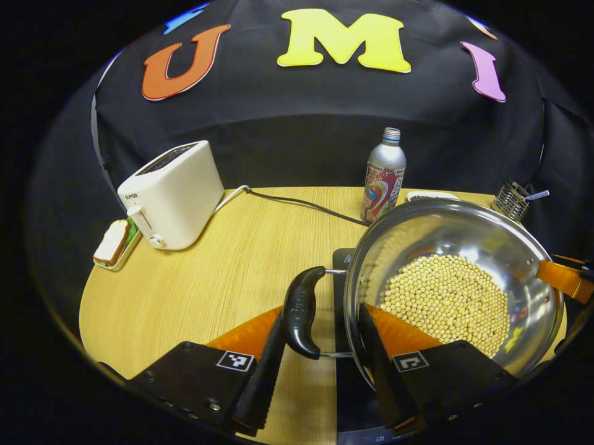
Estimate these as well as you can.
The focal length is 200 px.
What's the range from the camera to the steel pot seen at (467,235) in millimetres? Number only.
177

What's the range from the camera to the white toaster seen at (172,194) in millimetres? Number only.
271

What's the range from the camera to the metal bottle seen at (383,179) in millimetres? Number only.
261

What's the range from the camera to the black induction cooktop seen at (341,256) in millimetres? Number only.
284

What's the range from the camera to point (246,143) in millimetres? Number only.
494

